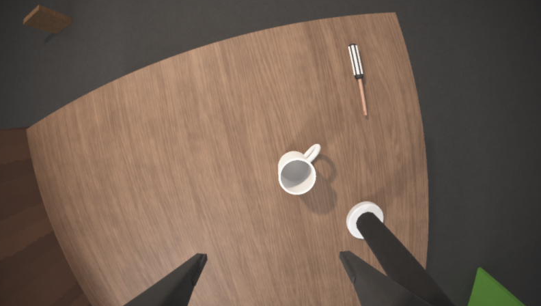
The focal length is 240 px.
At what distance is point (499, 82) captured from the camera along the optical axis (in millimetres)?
1144

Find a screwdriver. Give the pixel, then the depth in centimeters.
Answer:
(358,72), 47.0 centimeters

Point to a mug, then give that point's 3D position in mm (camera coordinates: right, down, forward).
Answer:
(298, 171), at (60, 39, 520)

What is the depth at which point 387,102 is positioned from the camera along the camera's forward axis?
0.50 m

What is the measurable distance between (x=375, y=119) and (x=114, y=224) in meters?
0.73

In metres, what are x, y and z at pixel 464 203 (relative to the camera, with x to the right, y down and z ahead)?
(1.345, 0.351, 1.278)

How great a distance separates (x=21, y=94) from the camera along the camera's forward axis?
1.24 metres

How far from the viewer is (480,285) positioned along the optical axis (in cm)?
128.5

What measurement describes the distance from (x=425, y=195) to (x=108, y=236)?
88.3cm

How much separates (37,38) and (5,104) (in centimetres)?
75.4

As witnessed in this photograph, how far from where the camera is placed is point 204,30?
3.848ft

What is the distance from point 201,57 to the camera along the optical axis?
49.3 centimetres

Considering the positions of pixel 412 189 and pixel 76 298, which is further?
pixel 76 298

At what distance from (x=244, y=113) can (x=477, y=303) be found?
249.0 centimetres

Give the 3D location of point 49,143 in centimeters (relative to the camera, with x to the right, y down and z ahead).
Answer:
(-69.0, -3.0, 53.3)

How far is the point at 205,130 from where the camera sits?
1.693 feet

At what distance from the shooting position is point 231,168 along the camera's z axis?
52.7 centimetres

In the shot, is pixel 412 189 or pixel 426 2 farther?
pixel 426 2
